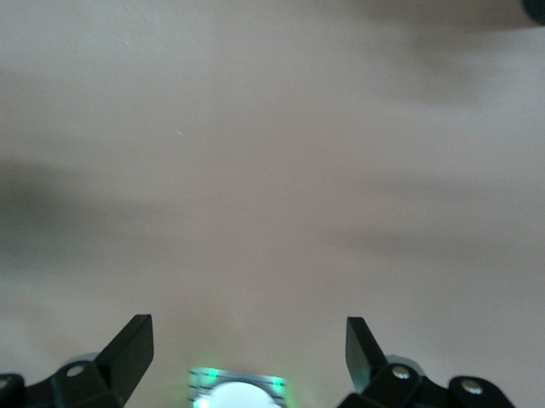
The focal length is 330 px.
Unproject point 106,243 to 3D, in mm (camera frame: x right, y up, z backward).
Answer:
(-300, -68, -587)

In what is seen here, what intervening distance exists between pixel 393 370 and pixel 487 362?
68.9 cm

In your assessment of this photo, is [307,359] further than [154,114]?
Yes

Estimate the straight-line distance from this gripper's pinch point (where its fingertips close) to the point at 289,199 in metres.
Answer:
0.385

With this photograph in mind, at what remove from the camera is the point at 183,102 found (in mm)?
499

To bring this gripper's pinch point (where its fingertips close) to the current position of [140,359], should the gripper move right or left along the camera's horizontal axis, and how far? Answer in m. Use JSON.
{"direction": "left", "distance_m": 0.045}

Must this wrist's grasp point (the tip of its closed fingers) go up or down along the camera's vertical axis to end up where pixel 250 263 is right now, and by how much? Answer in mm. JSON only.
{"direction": "down", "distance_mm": 43}

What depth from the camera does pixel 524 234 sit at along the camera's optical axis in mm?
539

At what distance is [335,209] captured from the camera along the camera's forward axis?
0.542m

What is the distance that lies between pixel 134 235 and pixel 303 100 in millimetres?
368

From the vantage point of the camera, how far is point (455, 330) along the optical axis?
0.608 metres

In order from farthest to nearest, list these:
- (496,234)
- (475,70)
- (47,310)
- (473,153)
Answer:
(47,310), (496,234), (473,153), (475,70)

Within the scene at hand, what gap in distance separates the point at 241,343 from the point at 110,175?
39.6 centimetres

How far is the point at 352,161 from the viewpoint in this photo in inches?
20.27

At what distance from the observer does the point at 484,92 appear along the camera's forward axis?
47.2 centimetres

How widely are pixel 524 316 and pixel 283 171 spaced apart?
51.0 cm

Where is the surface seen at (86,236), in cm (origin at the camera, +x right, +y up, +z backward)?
(-33.6, -5.6, -58.5)

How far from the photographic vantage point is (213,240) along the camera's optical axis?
574 millimetres

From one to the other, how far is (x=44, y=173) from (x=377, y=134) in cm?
54.8

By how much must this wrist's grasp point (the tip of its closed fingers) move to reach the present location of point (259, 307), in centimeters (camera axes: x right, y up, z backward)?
(-1.8, -13.1, -45.1)

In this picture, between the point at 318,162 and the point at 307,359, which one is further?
the point at 307,359

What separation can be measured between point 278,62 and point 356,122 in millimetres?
145

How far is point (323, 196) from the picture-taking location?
536mm

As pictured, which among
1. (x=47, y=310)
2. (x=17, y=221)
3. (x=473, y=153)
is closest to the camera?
(x=473, y=153)

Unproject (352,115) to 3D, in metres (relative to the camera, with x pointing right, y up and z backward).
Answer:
(0.116, 0.135, -0.492)

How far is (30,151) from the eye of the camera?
0.538m

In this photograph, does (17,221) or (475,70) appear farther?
(17,221)
